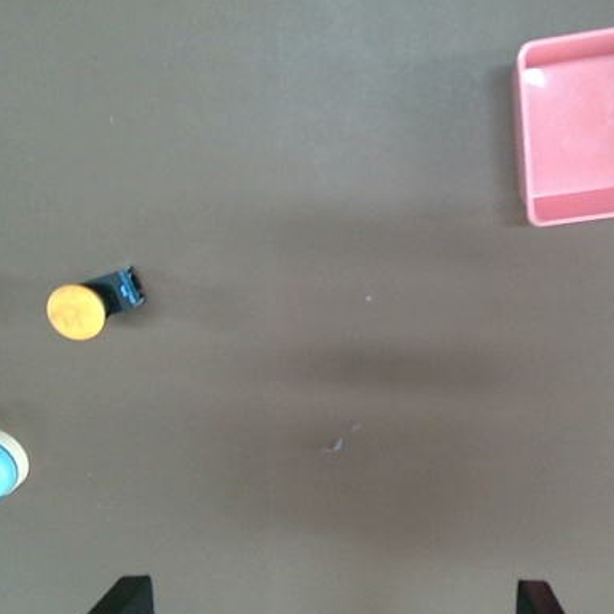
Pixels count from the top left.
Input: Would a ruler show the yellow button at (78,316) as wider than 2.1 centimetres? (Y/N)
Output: Y.
